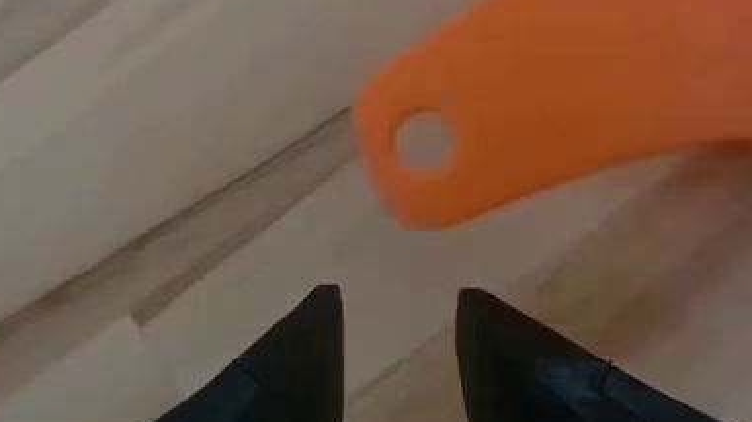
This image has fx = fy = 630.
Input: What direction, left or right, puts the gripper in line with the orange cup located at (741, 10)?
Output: right
